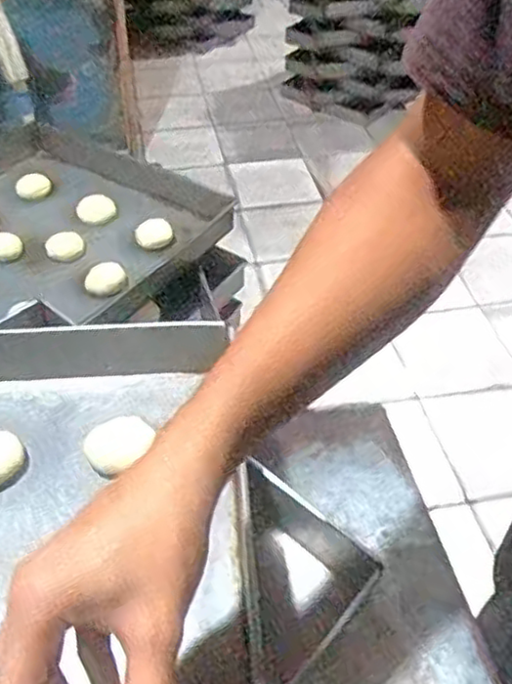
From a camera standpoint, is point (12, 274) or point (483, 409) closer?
point (12, 274)

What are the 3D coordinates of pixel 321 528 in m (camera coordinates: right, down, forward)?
(0.056, 0.158, 0.599)

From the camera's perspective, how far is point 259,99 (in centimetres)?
263.8

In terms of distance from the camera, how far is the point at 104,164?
1.312 m

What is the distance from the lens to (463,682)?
1.968 ft

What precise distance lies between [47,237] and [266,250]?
1.131 meters

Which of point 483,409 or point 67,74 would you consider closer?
point 483,409

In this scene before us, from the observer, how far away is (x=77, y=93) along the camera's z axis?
2.084 meters

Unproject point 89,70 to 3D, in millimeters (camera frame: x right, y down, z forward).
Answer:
(-511, -832, 2017)

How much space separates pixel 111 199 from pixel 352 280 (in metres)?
0.793

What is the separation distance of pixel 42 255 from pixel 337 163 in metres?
1.740

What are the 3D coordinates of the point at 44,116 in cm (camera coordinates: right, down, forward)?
(-63.3, -67.4, 196.9)

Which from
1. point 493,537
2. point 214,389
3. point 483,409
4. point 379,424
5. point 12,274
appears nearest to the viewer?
point 214,389

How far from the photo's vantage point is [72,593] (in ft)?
1.034

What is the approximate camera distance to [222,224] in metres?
1.006

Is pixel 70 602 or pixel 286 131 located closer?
pixel 70 602

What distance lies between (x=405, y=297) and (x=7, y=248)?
0.772 meters

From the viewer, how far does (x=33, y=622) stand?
309mm

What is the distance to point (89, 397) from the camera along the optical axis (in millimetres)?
637

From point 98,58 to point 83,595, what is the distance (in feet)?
6.534

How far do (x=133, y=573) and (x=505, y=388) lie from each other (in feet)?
5.261

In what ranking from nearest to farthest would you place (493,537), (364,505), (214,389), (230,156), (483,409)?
(214,389)
(364,505)
(493,537)
(483,409)
(230,156)

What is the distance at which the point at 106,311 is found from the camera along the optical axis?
0.890 m
